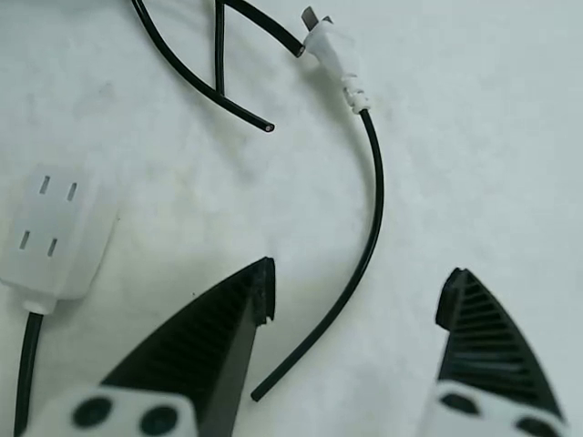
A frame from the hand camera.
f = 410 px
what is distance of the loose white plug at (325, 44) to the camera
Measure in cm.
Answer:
16.1 cm.
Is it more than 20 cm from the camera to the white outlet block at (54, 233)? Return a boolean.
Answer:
False
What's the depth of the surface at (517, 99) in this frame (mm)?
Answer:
177 mm.
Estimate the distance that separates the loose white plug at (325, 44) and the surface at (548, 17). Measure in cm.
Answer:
10.9 cm.
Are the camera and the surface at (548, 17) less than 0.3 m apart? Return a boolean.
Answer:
True
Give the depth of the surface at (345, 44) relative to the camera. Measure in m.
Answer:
0.163 m.
